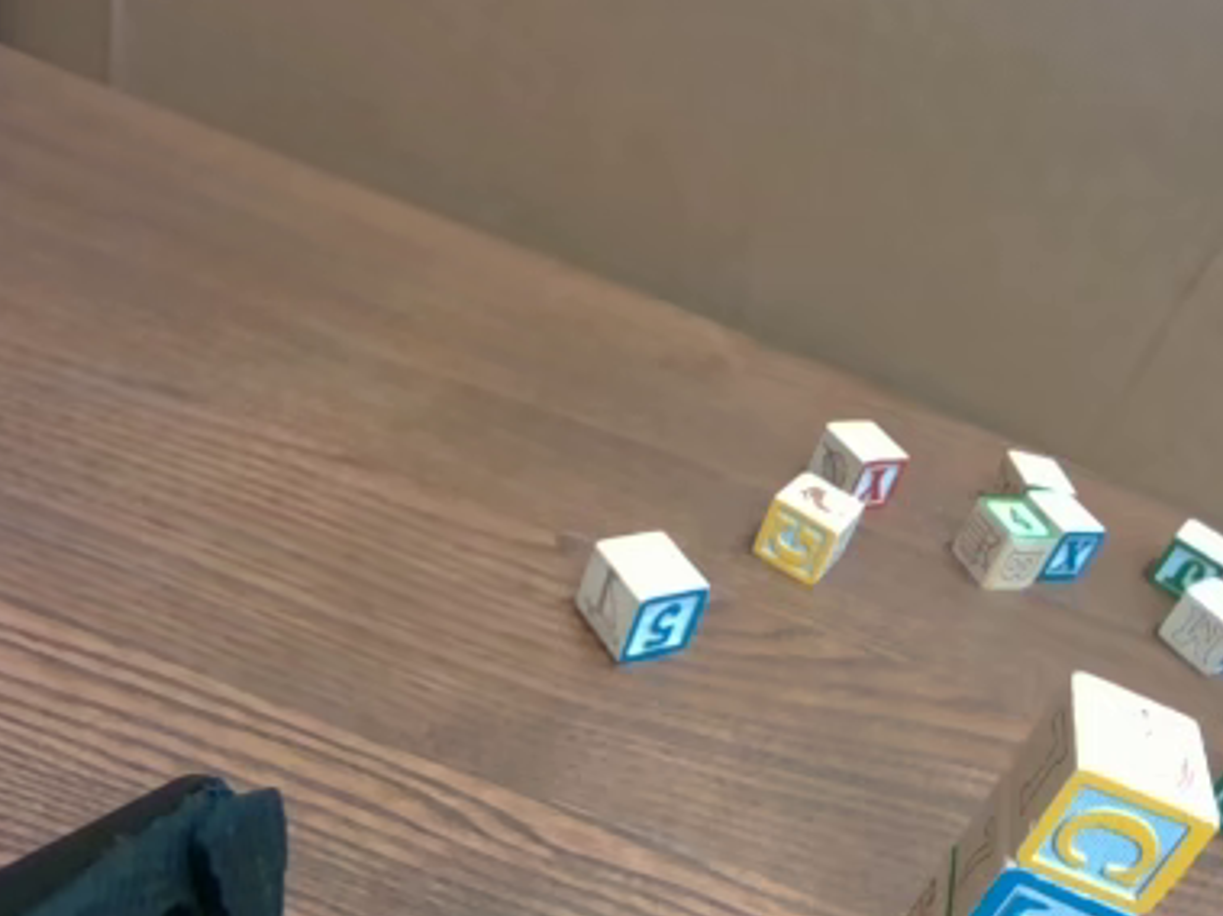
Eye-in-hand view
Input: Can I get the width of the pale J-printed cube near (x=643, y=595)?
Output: 0.047 m
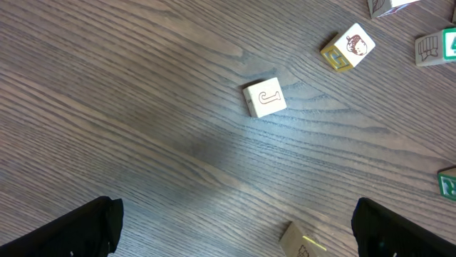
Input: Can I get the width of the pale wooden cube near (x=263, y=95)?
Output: 0.033 m
